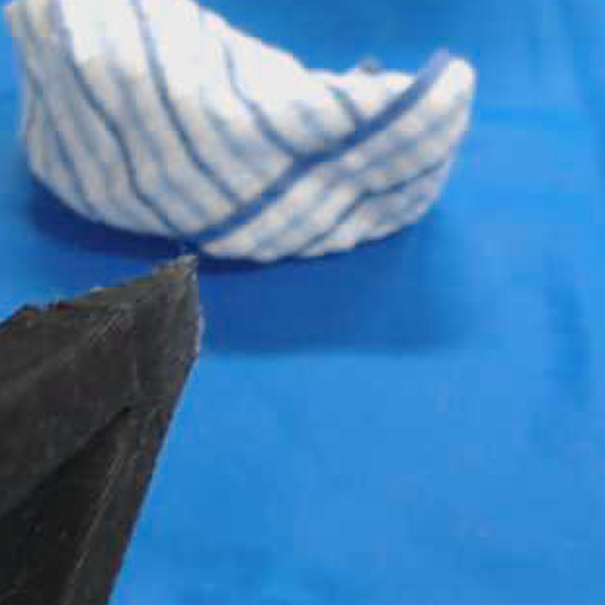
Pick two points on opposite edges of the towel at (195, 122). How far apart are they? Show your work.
Actual size ≈ 15.3 cm
Opposite edges: (23, 82), (445, 181)
Apparent size = √((445 − 23)² + (181 − 82)²) = 433 px
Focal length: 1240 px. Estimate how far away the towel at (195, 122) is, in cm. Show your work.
Depth = focal length × actual size / apparent size = 1240 × 15.3 / 433 = 43.8 cm
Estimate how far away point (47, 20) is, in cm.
42.1
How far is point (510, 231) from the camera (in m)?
0.465
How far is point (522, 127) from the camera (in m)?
0.516
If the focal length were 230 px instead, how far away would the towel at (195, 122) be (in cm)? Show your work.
Depth = focal length × actual size / apparent size = 230 × 15.3 / 433 = 8.1 cm
